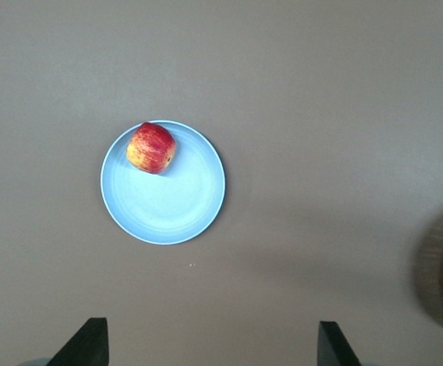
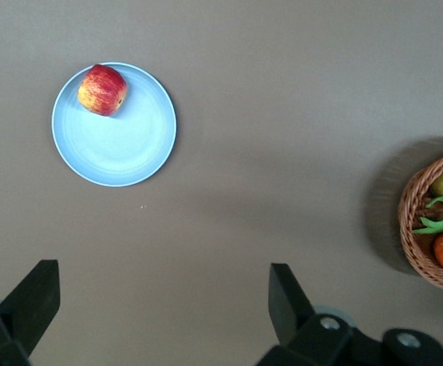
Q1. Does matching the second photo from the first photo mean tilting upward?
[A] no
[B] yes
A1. A

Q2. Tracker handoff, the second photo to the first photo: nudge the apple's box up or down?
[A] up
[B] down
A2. B

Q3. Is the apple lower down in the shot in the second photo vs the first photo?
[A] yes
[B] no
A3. B

